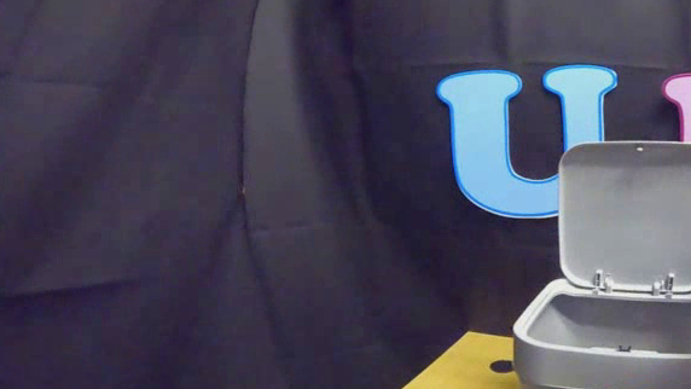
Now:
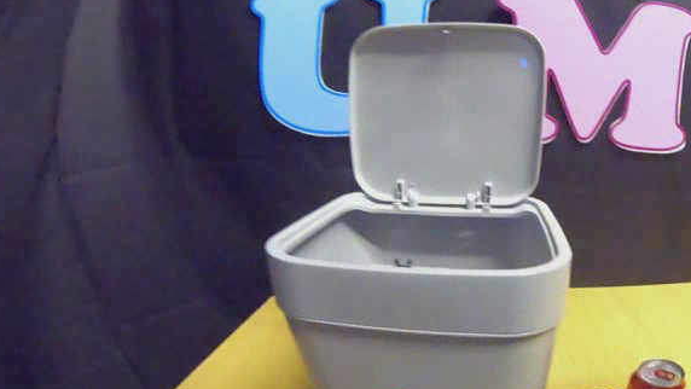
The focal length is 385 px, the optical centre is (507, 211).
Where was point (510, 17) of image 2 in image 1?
[676, 109]
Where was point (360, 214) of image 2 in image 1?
[565, 297]
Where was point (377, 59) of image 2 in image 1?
[581, 171]
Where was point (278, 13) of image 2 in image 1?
[464, 102]
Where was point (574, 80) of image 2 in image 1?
out of view
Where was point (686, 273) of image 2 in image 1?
out of view
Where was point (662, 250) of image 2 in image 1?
out of view
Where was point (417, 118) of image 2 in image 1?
[616, 221]
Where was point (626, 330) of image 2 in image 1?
out of view
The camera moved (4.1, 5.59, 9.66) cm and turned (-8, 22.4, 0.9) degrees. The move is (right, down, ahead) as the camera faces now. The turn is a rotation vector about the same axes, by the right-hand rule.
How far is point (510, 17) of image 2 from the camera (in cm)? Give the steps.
Match in image 1: (676, 109)
Lens distortion: too large to triangulate
Depth ≈ 55.1 cm
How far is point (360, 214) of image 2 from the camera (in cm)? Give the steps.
Match in image 1: (565, 297)
Lens distortion: too large to triangulate
Depth ≈ 39.1 cm
